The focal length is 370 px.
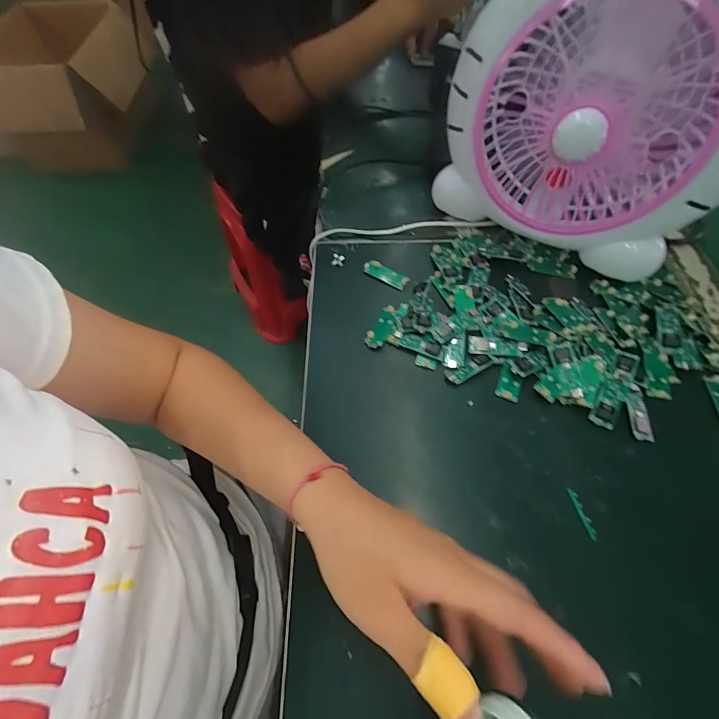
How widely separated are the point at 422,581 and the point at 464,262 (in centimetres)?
32.6

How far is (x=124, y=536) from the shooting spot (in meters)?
0.17

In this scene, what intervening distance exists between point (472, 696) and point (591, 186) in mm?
461

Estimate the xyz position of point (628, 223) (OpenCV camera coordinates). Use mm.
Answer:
(243, -123, 331)

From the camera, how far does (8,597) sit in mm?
132

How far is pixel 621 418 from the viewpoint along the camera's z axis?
0.31 m

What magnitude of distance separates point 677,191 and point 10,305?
46.6 centimetres

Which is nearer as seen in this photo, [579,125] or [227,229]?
[579,125]

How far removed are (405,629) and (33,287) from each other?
0.27 m

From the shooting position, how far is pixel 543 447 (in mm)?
308

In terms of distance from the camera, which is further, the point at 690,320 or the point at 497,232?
the point at 497,232

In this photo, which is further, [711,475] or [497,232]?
[497,232]

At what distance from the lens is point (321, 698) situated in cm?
34.8

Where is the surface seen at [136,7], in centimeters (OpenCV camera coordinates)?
(-38.0, -60.2, 62.6)

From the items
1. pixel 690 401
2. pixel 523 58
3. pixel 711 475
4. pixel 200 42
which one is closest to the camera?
pixel 711 475

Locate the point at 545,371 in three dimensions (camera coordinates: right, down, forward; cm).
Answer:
(17.1, 1.1, 33.6)

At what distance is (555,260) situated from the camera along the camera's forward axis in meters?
0.41

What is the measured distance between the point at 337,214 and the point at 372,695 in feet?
1.70

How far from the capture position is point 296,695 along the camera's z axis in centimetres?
34.8

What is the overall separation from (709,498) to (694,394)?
0.299 feet

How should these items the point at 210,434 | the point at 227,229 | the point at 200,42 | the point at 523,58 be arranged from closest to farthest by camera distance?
the point at 210,434 → the point at 523,58 → the point at 200,42 → the point at 227,229

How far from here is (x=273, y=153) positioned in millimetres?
694

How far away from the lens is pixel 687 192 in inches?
11.57
